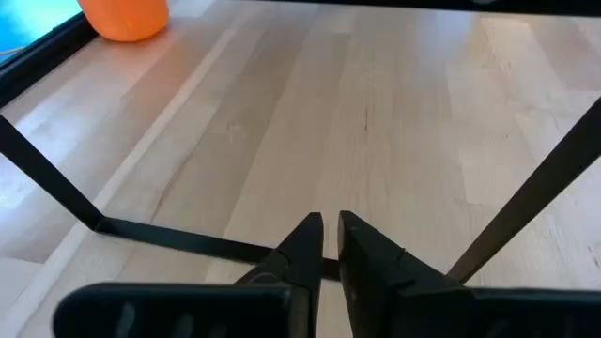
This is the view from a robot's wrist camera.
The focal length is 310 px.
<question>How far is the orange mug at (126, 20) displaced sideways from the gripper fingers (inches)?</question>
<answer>7.9 in to the left</answer>
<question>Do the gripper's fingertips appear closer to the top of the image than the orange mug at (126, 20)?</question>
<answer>no</answer>
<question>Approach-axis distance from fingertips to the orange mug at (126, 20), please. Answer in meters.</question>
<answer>around 0.262 m</answer>
